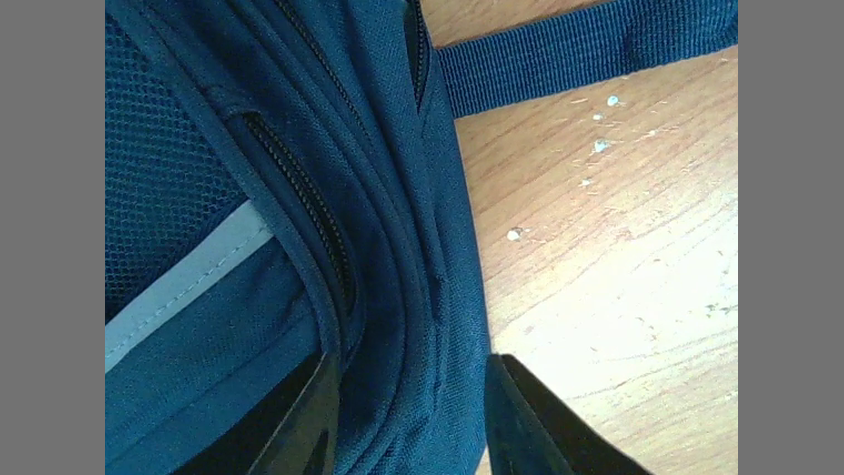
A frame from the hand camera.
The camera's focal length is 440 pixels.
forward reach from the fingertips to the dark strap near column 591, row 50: 0.079 metres
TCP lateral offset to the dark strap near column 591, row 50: 0.058 metres to the right
